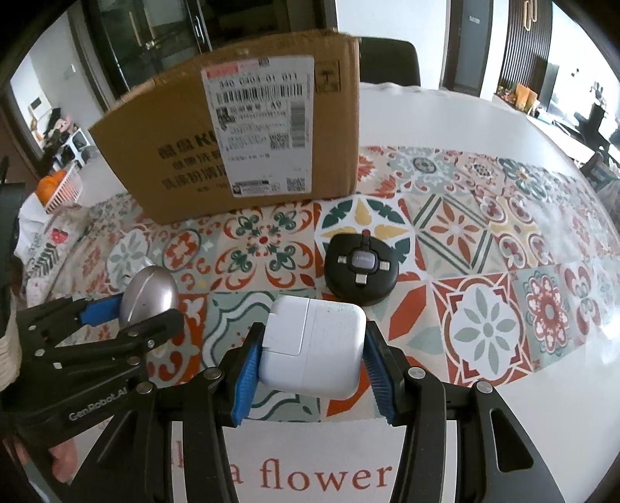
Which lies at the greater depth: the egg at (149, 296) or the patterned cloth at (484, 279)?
Farther: the patterned cloth

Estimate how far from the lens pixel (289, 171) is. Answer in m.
Pixel (289, 171) sits about 0.193 m away.

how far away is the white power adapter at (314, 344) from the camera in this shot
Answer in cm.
About 9.6 cm from the camera.

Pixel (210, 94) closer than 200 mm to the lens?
yes

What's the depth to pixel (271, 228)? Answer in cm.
It's roughly 21.9 cm from the lens.

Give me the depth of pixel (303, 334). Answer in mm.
I'd estimate 98 mm.

